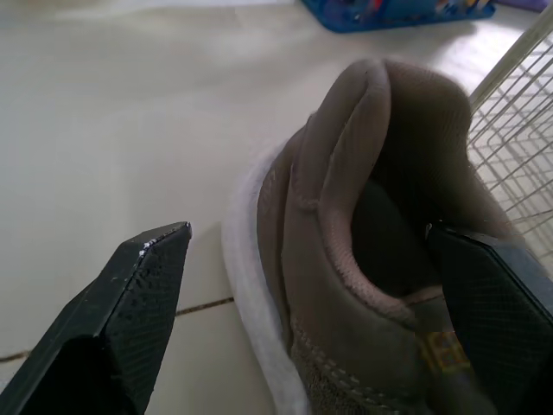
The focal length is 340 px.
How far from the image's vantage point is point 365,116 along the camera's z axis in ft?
0.269

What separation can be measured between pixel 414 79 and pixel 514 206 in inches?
6.56

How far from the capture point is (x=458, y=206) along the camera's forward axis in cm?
9.3

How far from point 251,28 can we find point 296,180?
0.746 ft

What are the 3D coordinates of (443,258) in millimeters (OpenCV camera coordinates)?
(44, 14, 90)

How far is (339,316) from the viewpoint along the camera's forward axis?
0.080 meters

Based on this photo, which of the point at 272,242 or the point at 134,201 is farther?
the point at 134,201

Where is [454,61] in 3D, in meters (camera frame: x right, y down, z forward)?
(0.176, -0.144, 0.337)

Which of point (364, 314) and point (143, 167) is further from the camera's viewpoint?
point (143, 167)

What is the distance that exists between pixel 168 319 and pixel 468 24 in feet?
1.527

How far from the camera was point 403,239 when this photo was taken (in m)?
0.106

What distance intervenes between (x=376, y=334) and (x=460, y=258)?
1.10 inches

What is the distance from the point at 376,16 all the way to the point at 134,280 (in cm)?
35.7

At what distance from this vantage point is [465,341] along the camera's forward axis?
78 millimetres

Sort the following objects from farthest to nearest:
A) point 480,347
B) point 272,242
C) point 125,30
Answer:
point 125,30
point 272,242
point 480,347

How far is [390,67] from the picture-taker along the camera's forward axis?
0.084m

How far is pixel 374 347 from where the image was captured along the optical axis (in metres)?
0.077

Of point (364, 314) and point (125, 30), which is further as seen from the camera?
point (125, 30)

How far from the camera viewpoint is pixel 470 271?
78mm

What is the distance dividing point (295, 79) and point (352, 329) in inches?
8.37

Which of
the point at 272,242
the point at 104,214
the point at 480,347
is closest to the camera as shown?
the point at 480,347

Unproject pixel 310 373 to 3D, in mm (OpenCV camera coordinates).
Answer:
(9, 45, 91)

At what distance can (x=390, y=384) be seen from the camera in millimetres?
80
